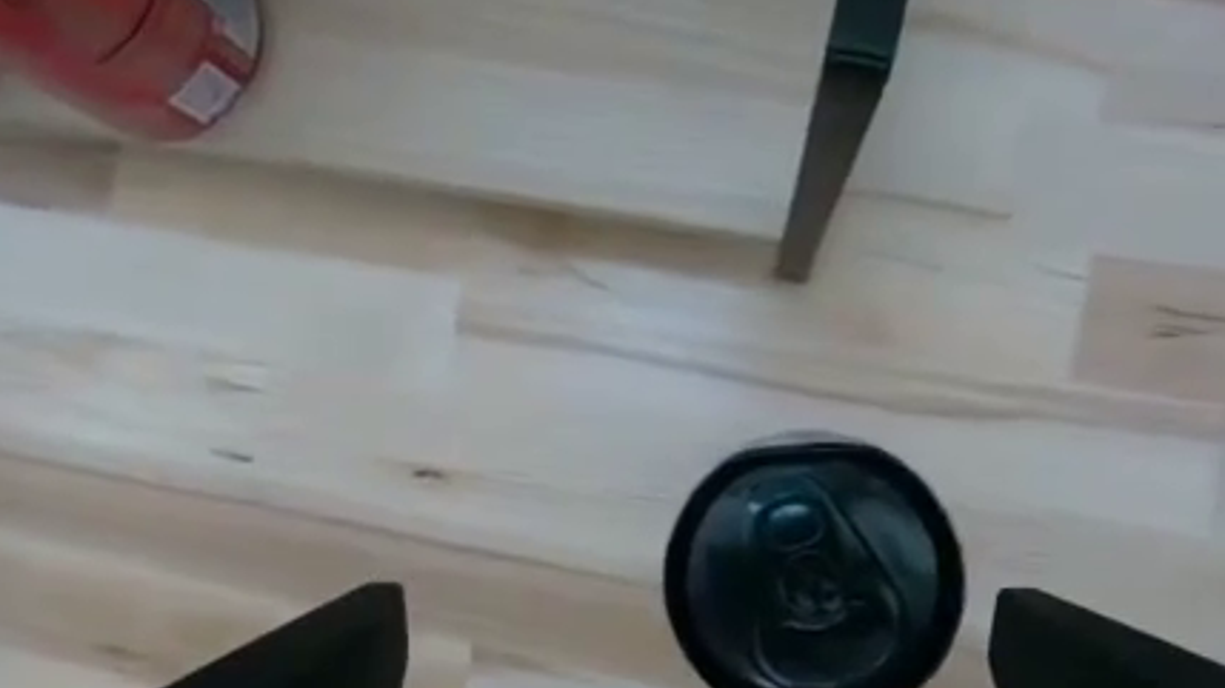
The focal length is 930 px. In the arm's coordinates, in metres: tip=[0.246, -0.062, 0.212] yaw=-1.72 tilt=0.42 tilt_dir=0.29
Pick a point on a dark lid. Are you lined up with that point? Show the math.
Dark lid: pixel (815, 558)
Spot straight below the gripper: (739, 575)
Offset right in the picture ~ 0.014 m
Offset up in the picture ~ 0.003 m
Picture right, in the arm's axes = (cos(yaw), sin(yaw)) = (cos(-1.72), sin(-1.72)) = (-0.149, -0.989)
Picture up, in the arm's axes = (-sin(yaw), cos(yaw)) = (0.989, -0.149)
Move = offset right * picture right + offset up * picture up = 0.014 * (-0.149, -0.989) + 0.003 * (0.989, -0.149) = (0.001, -0.014) m
New position = tip + move = (0.246, -0.062) + (0.001, -0.014) = (0.247, -0.076) m
Distance to move = sqrt(0.001**2 + (-0.014)**2) = 0.014 m
Lined up (within 0.02 m)? 0.014 < 0.02, so yes
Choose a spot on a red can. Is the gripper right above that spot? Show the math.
Red can: pixel (124, 24)
Spot straight below the gripper: (739, 575)
Offset right in the picture ~ -0.165 m
Offset up in the picture ~ 0.139 m
Picture right, in the arm's axes = (cos(yaw), sin(yaw)) = (cos(-1.72), sin(-1.72)) = (-0.149, -0.989)
Picture up, in the arm's axes = (-sin(yaw), cos(yaw)) = (0.989, -0.149)
Move = offset right * picture right + offset up * picture up = -0.165 * (-0.149, -0.989) + 0.139 * (0.989, -0.149) = (0.162, 0.142) m
New position = tip + move = (0.246, -0.062) + (0.162, 0.142) = (0.408, 0.080) m
Distance to move = sqrt(0.162**2 + 0.142**2) = 0.215 m
Lined up (within 0.02 m)? 0.215 >= 0.02, so no
